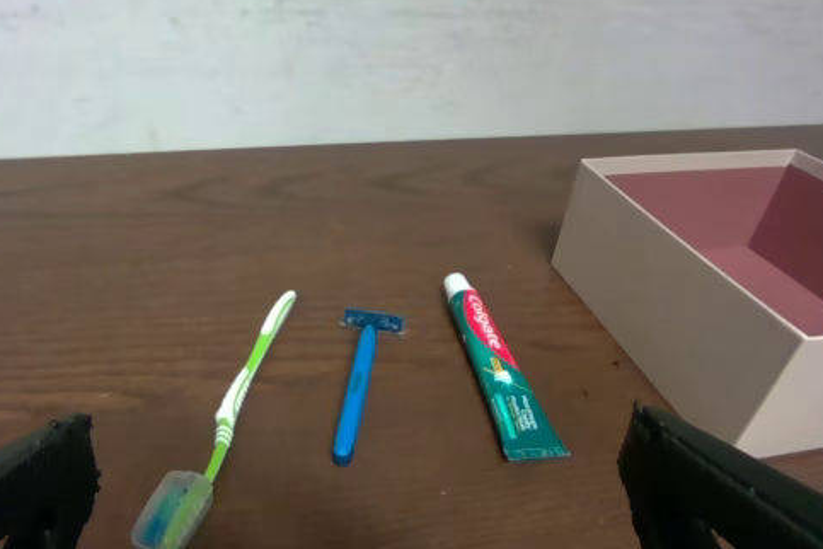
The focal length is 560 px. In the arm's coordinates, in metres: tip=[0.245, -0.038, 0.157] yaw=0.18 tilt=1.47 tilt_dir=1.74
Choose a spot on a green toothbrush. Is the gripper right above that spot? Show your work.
Green toothbrush: at (171, 515)
Going straight down, the gripper lands: below the image
Offset right in the image ~ -0.068 m
Offset up in the image ~ 0.079 m
Image right, in the arm's axes = (cos(yaw), sin(yaw)) = (cos(0.18), sin(0.18)) = (0.984, 0.179)
Image up, in the arm's axes = (-sin(yaw), cos(yaw)) = (-0.179, 0.984)
Move = offset right * image right + offset up * image up = -0.068 * (0.984, 0.179) + 0.079 * (-0.179, 0.984) = (-0.081, 0.066) m
New position = tip + move = (0.245, -0.038) + (-0.081, 0.066) = (0.164, 0.028) m
Distance to move = sqrt((-0.081)**2 + 0.066**2) = 0.104 m
Lined up (within 0.02 m)? 0.104 >= 0.02, so no
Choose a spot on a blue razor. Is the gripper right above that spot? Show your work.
Blue razor: at (372, 321)
Going straight down, the gripper lands: below the image
Offset right in the image ~ 0.026 m
Offset up in the image ~ 0.220 m
Image right, in the arm's axes = (cos(yaw), sin(yaw)) = (cos(0.18), sin(0.18)) = (0.984, 0.179)
Image up, in the arm's axes = (-sin(yaw), cos(yaw)) = (-0.179, 0.984)
Move = offset right * image right + offset up * image up = 0.026 * (0.984, 0.179) + 0.220 * (-0.179, 0.984) = (-0.014, 0.221) m
New position = tip + move = (0.245, -0.038) + (-0.014, 0.221) = (0.231, 0.183) m
Distance to move = sqrt((-0.014)**2 + 0.221**2) = 0.221 m
Lined up (within 0.02 m)? 0.221 >= 0.02, so no
